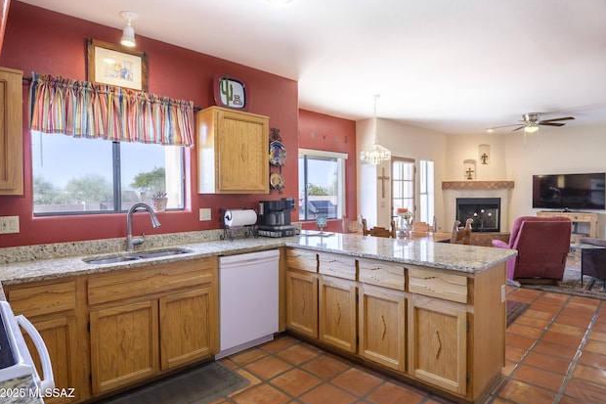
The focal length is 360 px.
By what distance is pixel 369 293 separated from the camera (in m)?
2.54

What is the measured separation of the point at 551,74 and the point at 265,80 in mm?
3201

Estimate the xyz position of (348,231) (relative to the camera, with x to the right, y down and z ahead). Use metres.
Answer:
(0.67, 0.44, 5.29)

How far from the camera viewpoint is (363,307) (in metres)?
2.59

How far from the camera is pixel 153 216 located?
8.79 ft

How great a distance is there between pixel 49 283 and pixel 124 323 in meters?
0.51

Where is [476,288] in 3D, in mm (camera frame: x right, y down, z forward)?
(999, 496, 2058)

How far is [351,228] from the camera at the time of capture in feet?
16.9

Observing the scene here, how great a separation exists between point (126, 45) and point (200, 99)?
0.79 m

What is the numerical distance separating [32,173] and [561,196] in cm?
878

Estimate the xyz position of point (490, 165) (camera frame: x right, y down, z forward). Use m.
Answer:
(4.31, -0.83, 8.24)

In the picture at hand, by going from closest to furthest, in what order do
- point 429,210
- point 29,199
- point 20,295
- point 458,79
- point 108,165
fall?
1. point 20,295
2. point 29,199
3. point 108,165
4. point 458,79
5. point 429,210

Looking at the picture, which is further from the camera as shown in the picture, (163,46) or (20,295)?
(163,46)

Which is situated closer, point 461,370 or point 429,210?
point 461,370

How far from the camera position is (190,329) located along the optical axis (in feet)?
8.53

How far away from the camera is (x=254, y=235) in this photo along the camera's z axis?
3.60 meters

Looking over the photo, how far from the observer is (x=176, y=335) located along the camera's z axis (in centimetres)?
253

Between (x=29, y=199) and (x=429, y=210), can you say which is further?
(x=429, y=210)

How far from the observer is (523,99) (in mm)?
5062

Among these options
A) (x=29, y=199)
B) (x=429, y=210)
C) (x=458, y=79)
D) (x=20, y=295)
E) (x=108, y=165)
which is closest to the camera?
(x=20, y=295)

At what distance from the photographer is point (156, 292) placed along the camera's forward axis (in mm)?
2426

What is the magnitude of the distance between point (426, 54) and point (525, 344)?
2.71 metres

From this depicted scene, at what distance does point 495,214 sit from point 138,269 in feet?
26.2
